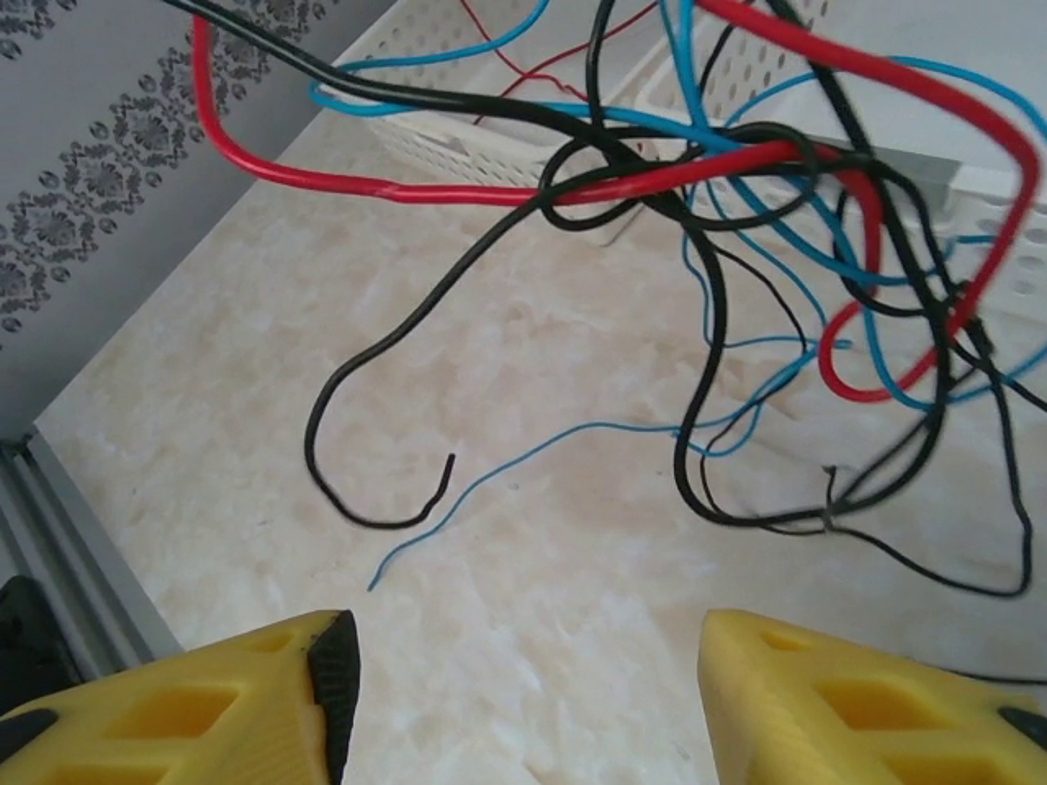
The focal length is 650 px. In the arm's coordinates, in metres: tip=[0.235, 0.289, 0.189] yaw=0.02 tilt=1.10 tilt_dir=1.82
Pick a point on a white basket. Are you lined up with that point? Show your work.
White basket: pixel (496, 151)
Going straight down, the gripper lands at: (727, 755)
Error right in the image ≈ -0.057 m
Error up in the image ≈ 0.274 m
Image right, in the arm's axes = (cos(yaw), sin(yaw)) = (cos(0.02), sin(0.02)) = (1.000, 0.020)
Image up, in the arm's axes = (-sin(yaw), cos(yaw)) = (-0.020, 1.000)
Move = error right × image right + error up × image up = -0.057 × (1.000, 0.020) + 0.274 × (-0.020, 1.000) = (-0.062, 0.273) m
Target = tip + move = (0.235, 0.289) + (-0.062, 0.273) = (0.173, 0.562) m
Distance to move = √((-0.062)² + 0.273²) = 0.280 m
Lined up (within 0.02 m)? 0.280 ≥ 0.02, so no
